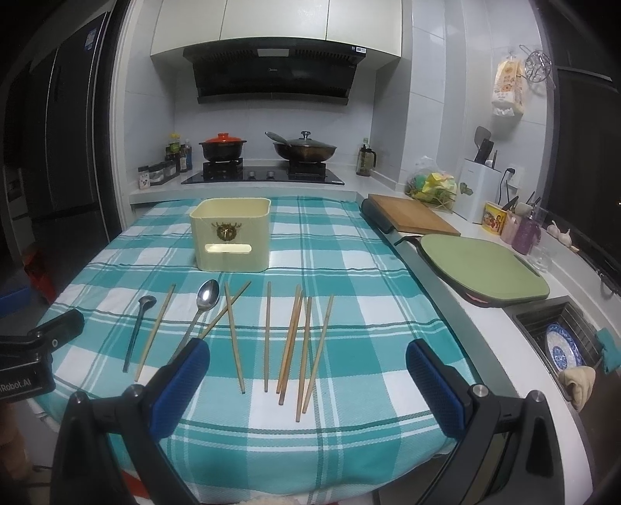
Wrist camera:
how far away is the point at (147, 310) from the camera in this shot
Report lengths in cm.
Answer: 35.6 cm
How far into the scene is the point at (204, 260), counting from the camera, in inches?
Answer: 18.1 in
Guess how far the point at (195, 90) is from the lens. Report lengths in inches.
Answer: 41.0 in
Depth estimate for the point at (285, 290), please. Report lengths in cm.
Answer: 44.6 cm
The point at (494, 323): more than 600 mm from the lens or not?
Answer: No
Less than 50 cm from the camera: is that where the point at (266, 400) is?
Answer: Yes
